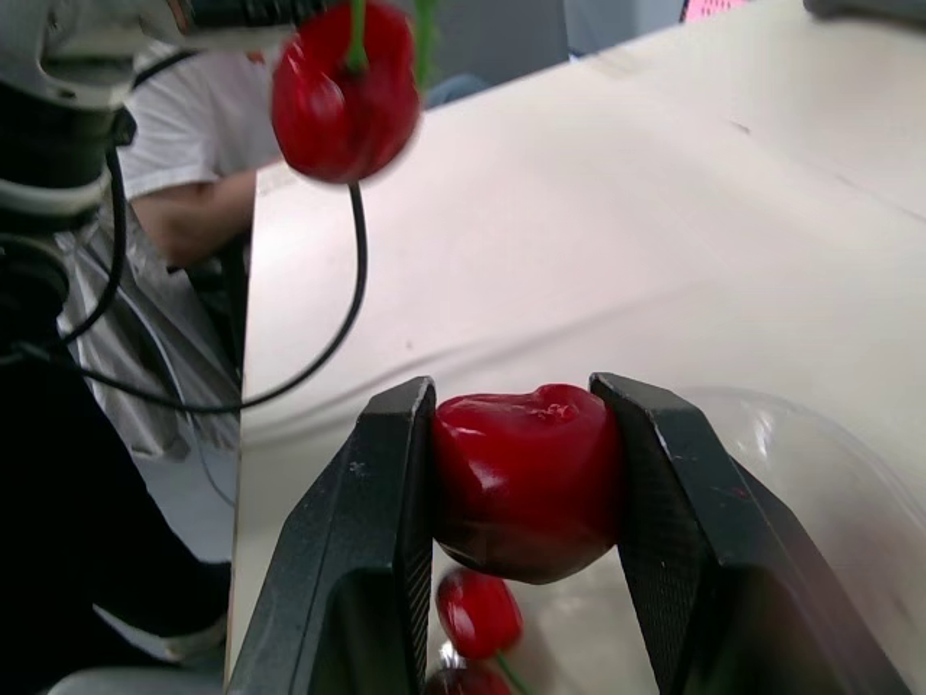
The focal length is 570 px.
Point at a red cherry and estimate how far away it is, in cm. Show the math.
Pixel: (528, 464)
Edge pixels: (526, 394), (529, 583)
Apparent size = sqrt((529 - 526)**2 + (583 - 394)**2) = 189 px
Real size ~ 2.7 cm
Depth = focal length * real size / apparent size = 570 * 2.7 / 189 = 8.1 cm
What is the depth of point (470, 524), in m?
0.08
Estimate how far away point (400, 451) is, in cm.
7.0
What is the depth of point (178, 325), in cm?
90.3
